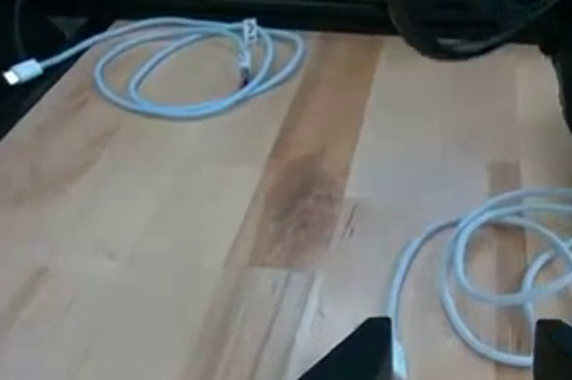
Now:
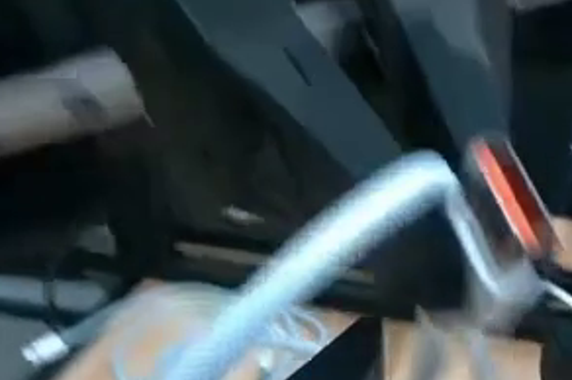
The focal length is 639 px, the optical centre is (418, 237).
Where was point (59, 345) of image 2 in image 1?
[36, 68]
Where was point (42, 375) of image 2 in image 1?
[21, 93]
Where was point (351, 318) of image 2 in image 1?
[323, 34]
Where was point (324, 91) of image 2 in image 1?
out of view
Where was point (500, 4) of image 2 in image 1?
out of view
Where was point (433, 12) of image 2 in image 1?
out of view
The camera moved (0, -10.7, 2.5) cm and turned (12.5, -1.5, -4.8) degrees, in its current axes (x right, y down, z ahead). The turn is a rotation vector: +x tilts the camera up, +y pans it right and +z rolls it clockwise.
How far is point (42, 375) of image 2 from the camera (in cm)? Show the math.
Same point in image 1: (21, 93)
Lens distortion: small
Corrected for the turn = (21, 93) rotated by (-12.5, 1.5, 4.8) degrees = (62, 205)
Parallax in y = 205 - 375 = -170 px
Pixels from centre = 205 - 237 = -32 px
Depth = (focal length × move down - pixels from centre × move ahead) / parallax = (639 × (-10.7) - (-32) × 2.5) / (-170) = (-6837.3 - (-80)) / (-170) = -6757.3 / (-170) = 39.7 cm
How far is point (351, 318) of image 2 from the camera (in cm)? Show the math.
Same point in image 1: (323, 34)
Lens distortion: small
Corrected for the turn = (323, 34) rotated by (-12.5, 1.5, 4.8) degrees = (355, 174)
Parallax in y = 174 - 318 = -144 px
Pixels from centre = 174 - 237 = -63 px
Depth = (focal length × move down - pixels from centre × move ahead) / parallax = (639 × (-10.7) - (-63) × 2.5) / (-144) = (-6837.3 - (-157.5)) / (-144) = -6679.8 / (-144) = 46.4 cm
